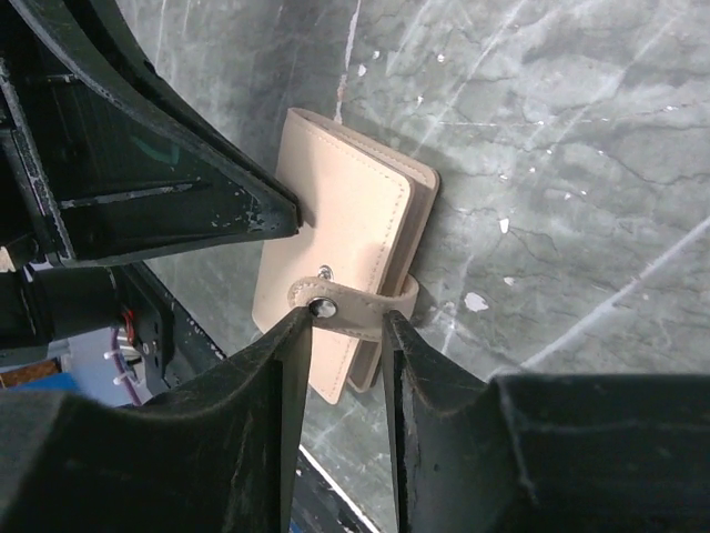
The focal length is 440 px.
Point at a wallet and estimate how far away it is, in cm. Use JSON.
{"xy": [366, 194], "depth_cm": 15.3}
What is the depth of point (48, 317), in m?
0.342
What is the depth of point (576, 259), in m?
0.124
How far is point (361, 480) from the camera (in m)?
0.214
